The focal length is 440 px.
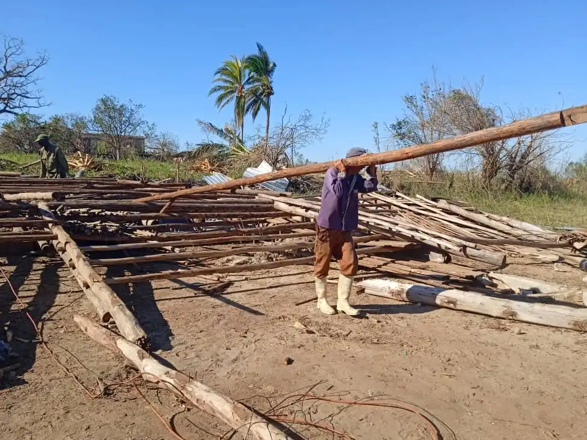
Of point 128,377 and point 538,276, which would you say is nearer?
point 128,377

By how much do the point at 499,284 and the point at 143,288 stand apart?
446 centimetres

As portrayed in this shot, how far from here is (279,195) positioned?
8.70 m

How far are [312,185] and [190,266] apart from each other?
349 inches

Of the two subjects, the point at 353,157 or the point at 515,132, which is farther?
the point at 353,157

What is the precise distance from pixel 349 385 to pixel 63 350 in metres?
2.30

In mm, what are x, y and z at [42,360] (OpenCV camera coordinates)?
(-1922, 1071, 3380)

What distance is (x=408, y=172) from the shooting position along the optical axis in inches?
610

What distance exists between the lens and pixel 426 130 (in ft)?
56.2

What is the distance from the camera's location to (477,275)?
5670mm

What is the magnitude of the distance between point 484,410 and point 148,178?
506 inches

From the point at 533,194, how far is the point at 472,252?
11.4 m

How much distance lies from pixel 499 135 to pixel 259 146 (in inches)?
572

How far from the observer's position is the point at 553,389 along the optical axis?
10.3 ft

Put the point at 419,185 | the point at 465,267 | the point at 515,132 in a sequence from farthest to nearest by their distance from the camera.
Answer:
the point at 419,185 > the point at 465,267 > the point at 515,132

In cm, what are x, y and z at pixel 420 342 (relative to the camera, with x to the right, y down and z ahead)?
(114, 110, 396)

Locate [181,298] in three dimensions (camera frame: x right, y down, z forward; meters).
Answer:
(-1.29, 0.90, 5.05)

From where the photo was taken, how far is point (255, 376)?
3.24 meters

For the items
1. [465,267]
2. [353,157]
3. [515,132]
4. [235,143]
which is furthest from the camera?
[235,143]

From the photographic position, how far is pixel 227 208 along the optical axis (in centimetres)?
758

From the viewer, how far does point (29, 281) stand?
5.45 metres

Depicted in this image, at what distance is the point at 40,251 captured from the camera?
273 inches

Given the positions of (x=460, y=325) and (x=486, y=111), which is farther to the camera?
(x=486, y=111)
